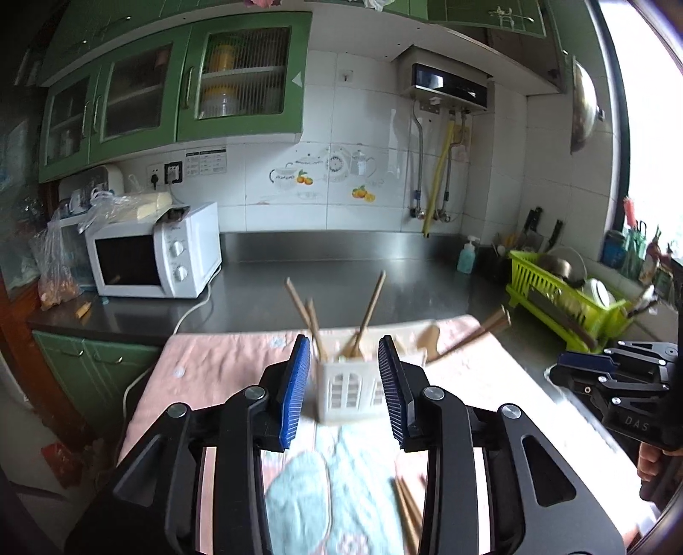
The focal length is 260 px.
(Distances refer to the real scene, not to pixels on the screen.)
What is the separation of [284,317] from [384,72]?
1011 mm

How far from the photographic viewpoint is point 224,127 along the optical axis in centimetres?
57.0

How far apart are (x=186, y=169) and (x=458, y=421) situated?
3.694 ft

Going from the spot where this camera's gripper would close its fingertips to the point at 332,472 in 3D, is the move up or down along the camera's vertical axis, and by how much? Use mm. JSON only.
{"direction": "down", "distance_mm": 234}

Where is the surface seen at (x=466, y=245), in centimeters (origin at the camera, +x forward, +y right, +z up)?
(104.0, 52.3, 13.0)

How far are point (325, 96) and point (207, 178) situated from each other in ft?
1.848

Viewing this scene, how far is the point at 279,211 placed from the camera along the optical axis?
1.008 m

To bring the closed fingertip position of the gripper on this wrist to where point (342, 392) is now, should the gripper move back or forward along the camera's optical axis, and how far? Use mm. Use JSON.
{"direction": "forward", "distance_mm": 205}

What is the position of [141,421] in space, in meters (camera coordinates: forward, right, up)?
(0.291, -0.340, -0.244)

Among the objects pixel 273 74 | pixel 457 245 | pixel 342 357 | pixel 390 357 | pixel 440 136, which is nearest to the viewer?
pixel 390 357

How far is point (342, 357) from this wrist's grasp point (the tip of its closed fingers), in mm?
255

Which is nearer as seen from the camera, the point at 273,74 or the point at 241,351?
the point at 241,351

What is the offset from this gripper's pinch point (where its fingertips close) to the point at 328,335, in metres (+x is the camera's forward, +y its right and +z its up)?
(0.232, -0.022, -0.049)

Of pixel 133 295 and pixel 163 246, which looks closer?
pixel 163 246

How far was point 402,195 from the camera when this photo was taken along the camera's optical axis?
1.076 meters

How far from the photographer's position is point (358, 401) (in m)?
0.350

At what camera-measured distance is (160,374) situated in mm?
403

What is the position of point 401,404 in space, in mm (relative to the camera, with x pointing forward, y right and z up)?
(73, 18, -40)

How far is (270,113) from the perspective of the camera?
0.592m

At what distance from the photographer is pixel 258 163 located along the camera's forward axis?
35.93 inches

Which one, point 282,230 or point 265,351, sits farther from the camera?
point 282,230

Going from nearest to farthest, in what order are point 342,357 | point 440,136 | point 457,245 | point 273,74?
point 342,357, point 273,74, point 440,136, point 457,245

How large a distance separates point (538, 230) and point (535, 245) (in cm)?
7.2

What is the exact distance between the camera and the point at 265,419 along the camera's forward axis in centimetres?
6.8

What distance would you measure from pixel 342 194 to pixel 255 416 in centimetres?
103.3

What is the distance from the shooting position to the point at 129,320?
0.568 meters

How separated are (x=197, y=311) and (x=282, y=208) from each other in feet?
1.762
